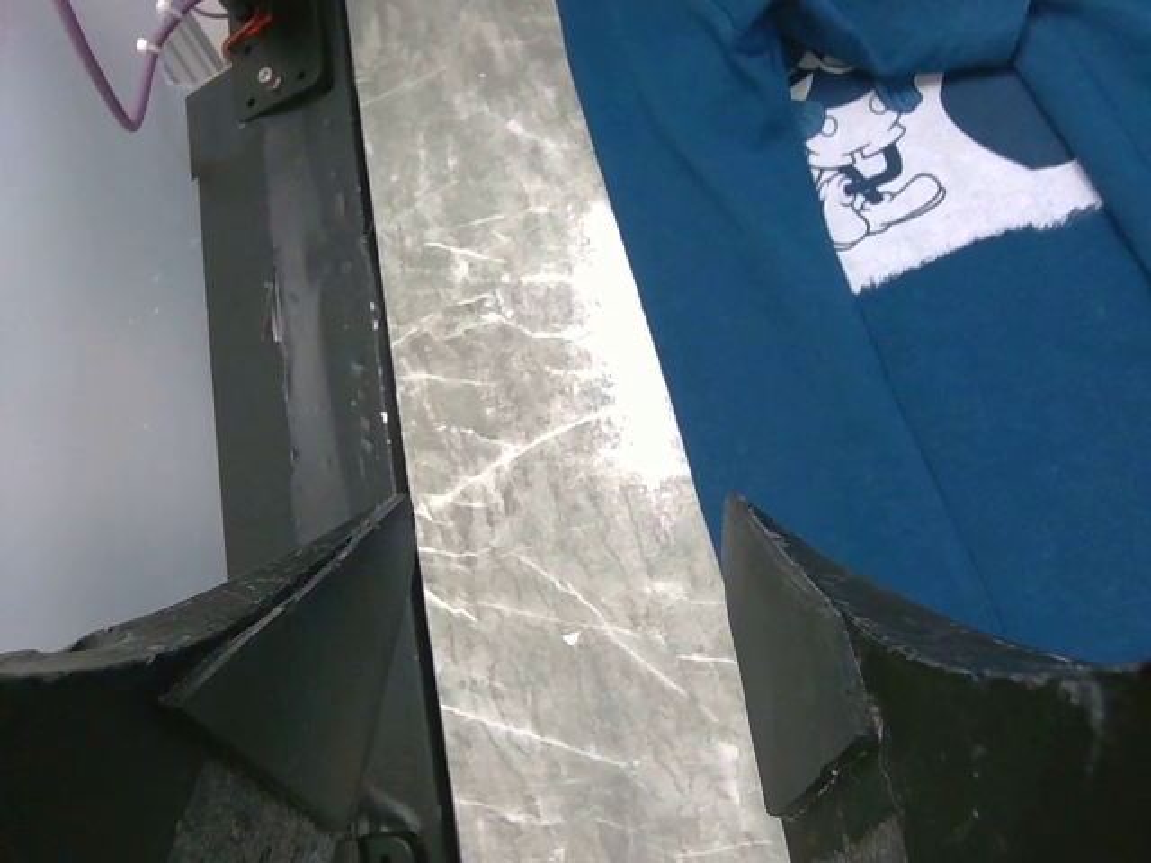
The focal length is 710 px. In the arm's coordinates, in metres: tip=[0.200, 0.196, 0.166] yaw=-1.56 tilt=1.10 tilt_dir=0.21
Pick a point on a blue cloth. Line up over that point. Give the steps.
Blue cloth: at (937, 414)
Going straight down, the gripper lands at: (722, 539)
Offset right in the picture ≈ 0.085 m
Offset up in the picture ≈ 0.046 m
Picture right, in the arm's axes = (cos(yaw), sin(yaw)) = (cos(-1.56), sin(-1.56)) = (0.011, -1.000)
Picture up, in the arm's axes = (-sin(yaw), cos(yaw)) = (1.000, 0.011)
Move = offset right * picture right + offset up * picture up = 0.085 * (0.011, -1.000) + 0.046 * (1.000, 0.011) = (0.047, -0.084) m
Goal = tip + move = (0.200, 0.196) + (0.047, -0.084) = (0.247, 0.112) m
Distance to move = sqrt(0.047^2 + (-0.084)^2) = 0.096 m
Lined up to begin with (within 0.02 m)? 0.096 >= 0.02, so no
